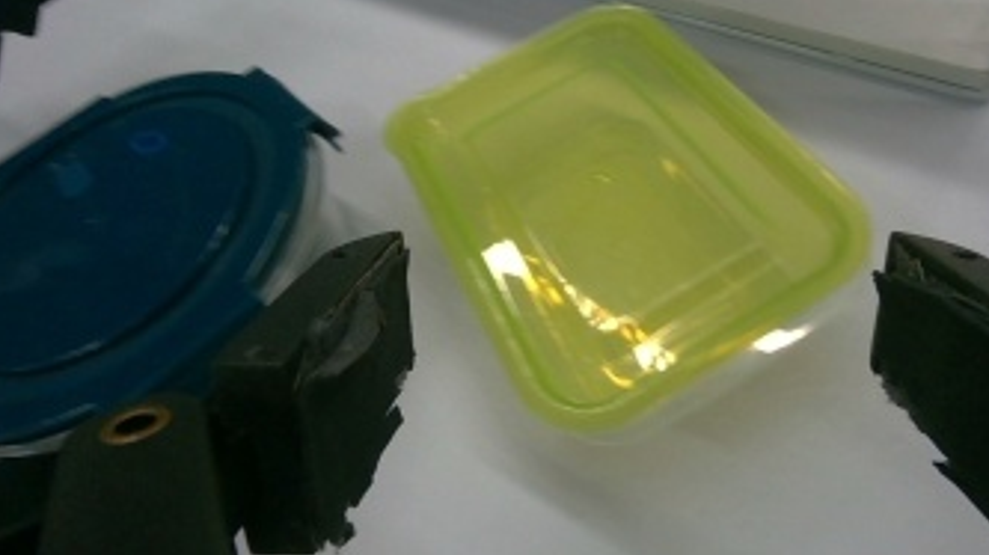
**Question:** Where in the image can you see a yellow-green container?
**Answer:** (628,221)

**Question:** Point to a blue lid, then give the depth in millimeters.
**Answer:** (105,250), 209 millimeters

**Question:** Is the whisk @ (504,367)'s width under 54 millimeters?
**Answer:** I can't spot any whisk.

